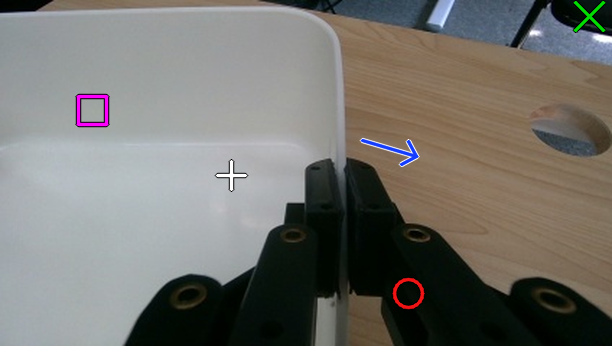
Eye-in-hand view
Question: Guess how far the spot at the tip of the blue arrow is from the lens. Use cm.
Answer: 21.2 cm.

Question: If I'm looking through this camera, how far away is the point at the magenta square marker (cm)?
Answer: 21.5 cm.

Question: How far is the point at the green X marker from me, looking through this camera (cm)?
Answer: 59.8 cm.

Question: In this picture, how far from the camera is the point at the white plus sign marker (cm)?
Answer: 20.9 cm.

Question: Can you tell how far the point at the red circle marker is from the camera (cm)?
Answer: 6.3 cm.

